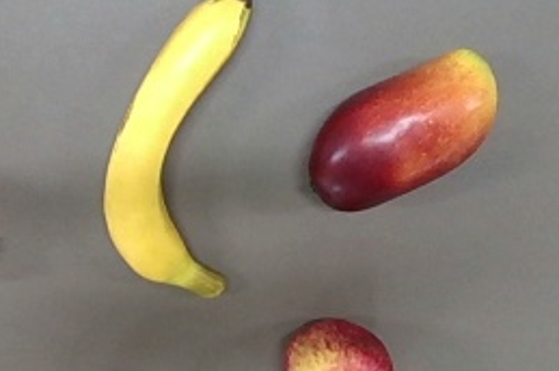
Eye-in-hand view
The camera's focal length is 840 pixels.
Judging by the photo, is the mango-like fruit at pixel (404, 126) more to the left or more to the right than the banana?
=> right
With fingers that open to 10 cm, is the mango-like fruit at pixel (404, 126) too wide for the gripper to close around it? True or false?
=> false
